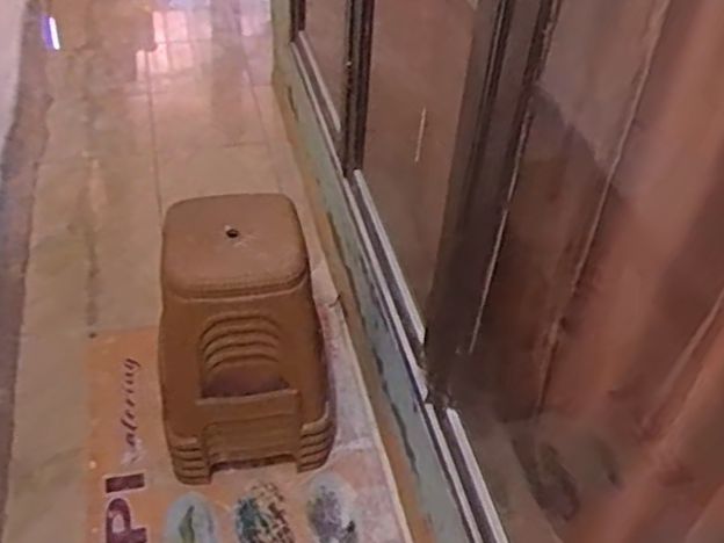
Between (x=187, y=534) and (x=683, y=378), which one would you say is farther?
(x=187, y=534)

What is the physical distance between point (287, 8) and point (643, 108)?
1.661 metres

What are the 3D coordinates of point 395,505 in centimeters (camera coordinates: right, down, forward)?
(7.3, 51.8, 168.2)

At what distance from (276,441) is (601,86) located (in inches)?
38.97

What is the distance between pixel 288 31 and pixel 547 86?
1.565m

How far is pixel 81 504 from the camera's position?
1606mm

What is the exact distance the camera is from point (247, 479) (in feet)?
5.542

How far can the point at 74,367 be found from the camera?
5.998 ft

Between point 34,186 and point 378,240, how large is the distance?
3.349 feet

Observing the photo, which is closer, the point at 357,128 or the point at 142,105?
the point at 357,128

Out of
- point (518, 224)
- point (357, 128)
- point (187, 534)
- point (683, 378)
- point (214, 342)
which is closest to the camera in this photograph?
point (683, 378)

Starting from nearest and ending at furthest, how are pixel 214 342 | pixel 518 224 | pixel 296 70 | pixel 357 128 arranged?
pixel 518 224 < pixel 214 342 < pixel 357 128 < pixel 296 70

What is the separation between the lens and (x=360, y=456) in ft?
5.766

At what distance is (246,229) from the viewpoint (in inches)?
56.53

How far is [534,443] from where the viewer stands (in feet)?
6.029

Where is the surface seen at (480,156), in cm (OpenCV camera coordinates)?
(17.0, -16.5, 108.2)

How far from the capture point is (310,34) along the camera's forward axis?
2.409 m

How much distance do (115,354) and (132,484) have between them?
34.4 cm

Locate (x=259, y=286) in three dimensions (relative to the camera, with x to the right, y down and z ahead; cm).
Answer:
(-18.7, 2.6, 137.9)

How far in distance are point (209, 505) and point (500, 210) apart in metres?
0.998

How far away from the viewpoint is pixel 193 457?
161.6cm

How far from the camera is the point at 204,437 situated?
5.176 ft
